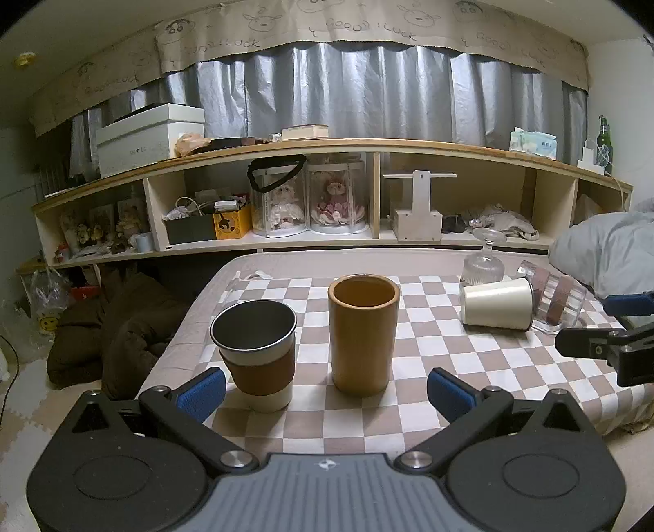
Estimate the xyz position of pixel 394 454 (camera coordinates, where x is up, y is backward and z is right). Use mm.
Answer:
(-150, -263, 65)

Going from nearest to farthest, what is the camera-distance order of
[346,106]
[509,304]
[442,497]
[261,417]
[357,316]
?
[442,497] < [357,316] < [261,417] < [509,304] < [346,106]

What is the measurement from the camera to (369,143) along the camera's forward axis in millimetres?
725

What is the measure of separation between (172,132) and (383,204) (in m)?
0.729

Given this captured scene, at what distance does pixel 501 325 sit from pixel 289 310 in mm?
313

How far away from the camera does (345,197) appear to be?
87.9cm

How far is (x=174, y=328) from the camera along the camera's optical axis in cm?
63.2

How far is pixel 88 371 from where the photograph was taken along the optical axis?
70.8 cm

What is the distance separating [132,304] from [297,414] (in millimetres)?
687

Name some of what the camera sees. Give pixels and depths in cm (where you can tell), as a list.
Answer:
- grey pillow (609, 254)
- dark brown cushion (119, 327)
- brown sleeve (263, 378): 28.1 cm
- long wooden shelf (341, 241): 86.4 cm
- tan wooden cup (364, 334): 28.7 cm

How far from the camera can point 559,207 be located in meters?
0.820

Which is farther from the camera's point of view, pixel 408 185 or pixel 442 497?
pixel 408 185

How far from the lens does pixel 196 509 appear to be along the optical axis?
4.3cm

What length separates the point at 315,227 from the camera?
93.8 cm

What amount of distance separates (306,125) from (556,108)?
3.506 feet

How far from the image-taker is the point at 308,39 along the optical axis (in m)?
0.785

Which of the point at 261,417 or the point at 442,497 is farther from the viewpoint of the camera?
the point at 261,417

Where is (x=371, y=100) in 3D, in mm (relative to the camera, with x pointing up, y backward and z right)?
(722, -939, 164)
